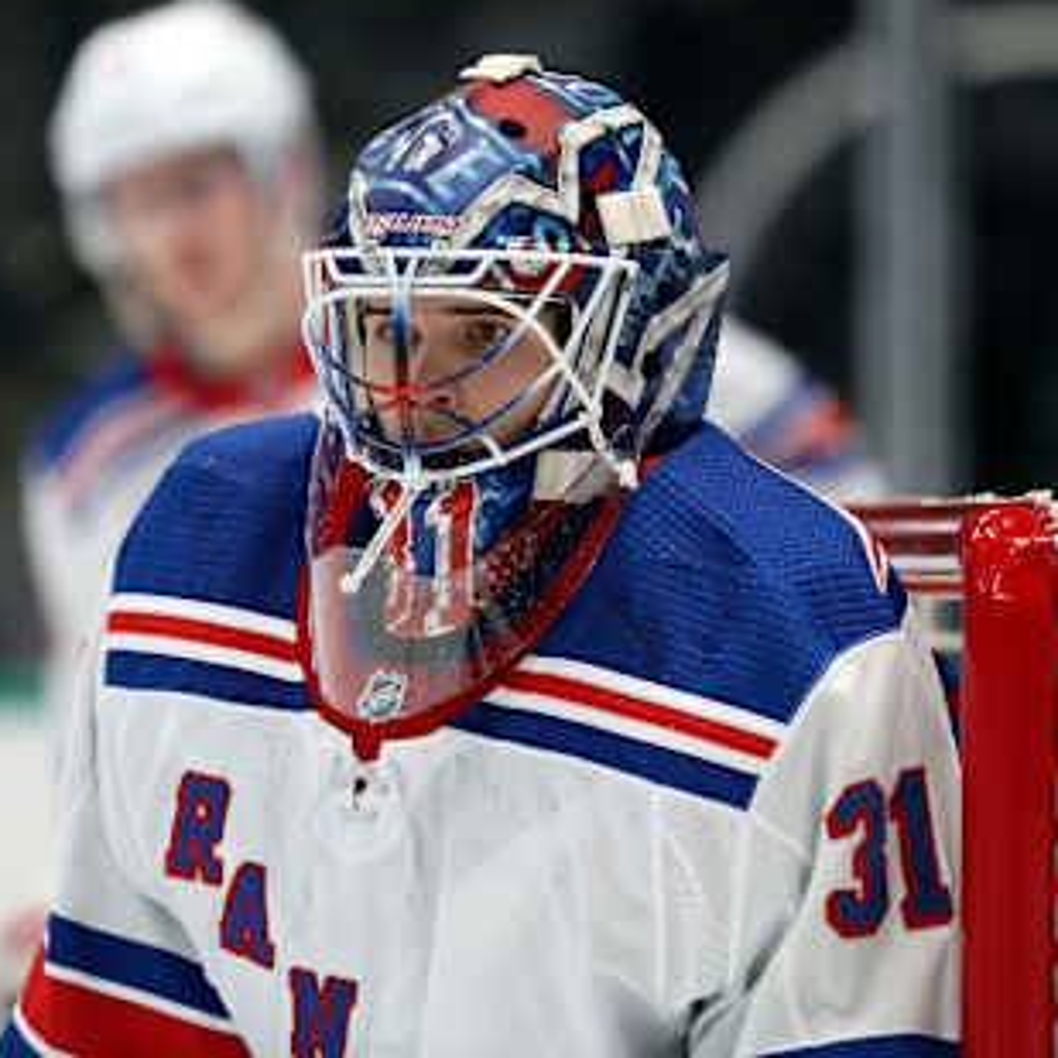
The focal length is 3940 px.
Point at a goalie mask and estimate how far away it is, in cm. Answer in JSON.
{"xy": [491, 385], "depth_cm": 223.5}
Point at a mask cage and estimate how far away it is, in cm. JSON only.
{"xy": [494, 292], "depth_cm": 221.1}
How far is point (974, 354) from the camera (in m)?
4.502
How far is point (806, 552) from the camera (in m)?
2.218
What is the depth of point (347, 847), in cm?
225.5
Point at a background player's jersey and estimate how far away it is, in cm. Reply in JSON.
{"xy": [118, 481], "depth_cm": 375.8}
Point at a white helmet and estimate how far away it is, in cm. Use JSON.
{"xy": [172, 104], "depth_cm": 377.9}
